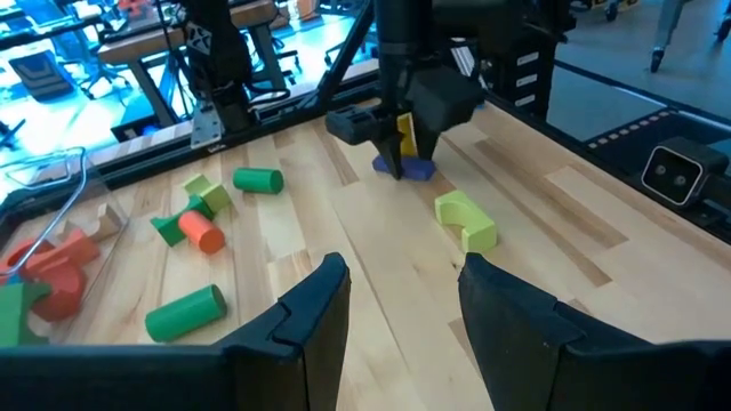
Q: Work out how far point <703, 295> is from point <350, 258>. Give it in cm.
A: Measured in 3D, the distance from point <703, 295> to point <350, 258> is 28 centimetres.
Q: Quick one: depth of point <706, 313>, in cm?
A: The depth at point <706, 313> is 26 centimetres.
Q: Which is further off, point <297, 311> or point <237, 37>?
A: Of the pair point <297, 311> and point <237, 37>, the one farther out is point <237, 37>.
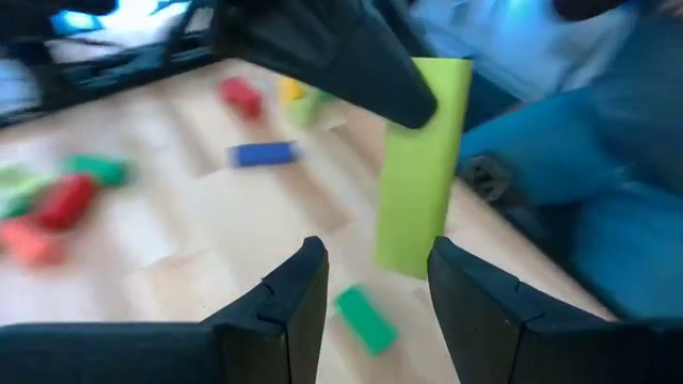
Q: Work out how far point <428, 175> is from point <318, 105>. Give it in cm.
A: Measured in 3D, the distance from point <428, 175> to point <318, 105> is 41 centimetres.
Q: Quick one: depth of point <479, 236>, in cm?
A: The depth at point <479, 236> is 38 centimetres.
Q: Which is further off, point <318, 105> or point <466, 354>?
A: Of the pair point <318, 105> and point <466, 354>, the one farther out is point <318, 105>.
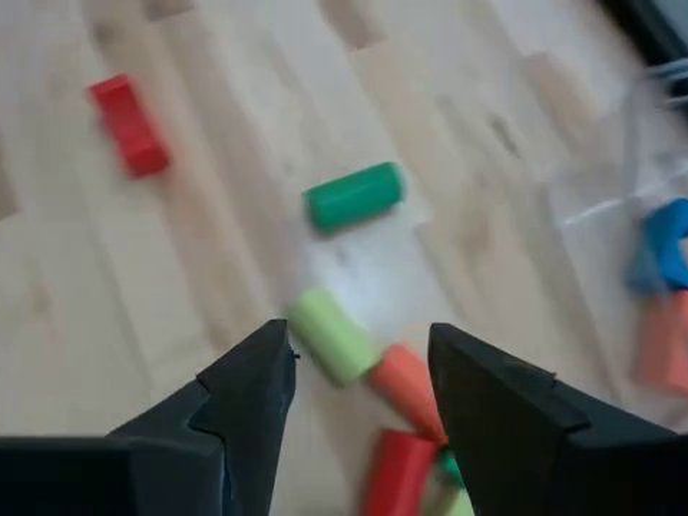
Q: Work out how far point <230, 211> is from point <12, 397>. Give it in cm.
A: Measured in 3D, the distance from point <230, 211> to point <12, 397> is 18 centimetres.
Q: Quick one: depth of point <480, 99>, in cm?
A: The depth at point <480, 99> is 37 centimetres.
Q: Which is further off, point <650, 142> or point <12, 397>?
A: Of the pair point <650, 142> and point <12, 397>, the one farther out is point <650, 142>.
